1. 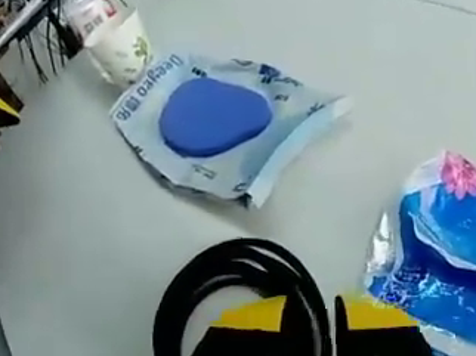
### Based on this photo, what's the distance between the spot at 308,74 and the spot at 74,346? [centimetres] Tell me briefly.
roughly 29.1cm

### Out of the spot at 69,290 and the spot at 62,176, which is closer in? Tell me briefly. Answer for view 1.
The spot at 69,290 is closest.

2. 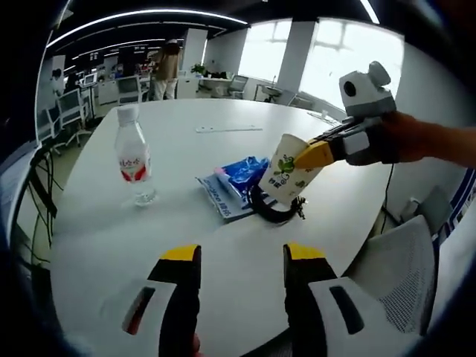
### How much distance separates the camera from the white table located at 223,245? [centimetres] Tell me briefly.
Estimated at 22.5cm.

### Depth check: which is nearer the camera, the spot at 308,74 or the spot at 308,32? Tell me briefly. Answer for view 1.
Pretty sure it's the spot at 308,74.

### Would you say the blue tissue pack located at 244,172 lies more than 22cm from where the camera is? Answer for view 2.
Yes.

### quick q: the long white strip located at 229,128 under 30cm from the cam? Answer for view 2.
No.

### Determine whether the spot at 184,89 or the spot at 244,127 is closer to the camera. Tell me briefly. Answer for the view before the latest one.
The spot at 244,127 is closer.

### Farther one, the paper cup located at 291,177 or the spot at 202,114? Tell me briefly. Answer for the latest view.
The spot at 202,114 sits farther back.

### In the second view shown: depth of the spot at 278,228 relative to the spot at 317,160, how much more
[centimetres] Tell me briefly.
10.9cm farther.

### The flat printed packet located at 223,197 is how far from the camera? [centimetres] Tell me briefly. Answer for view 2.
Its depth is about 28.9cm.

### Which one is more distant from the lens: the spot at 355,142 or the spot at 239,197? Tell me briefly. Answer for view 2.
The spot at 239,197 is farther.

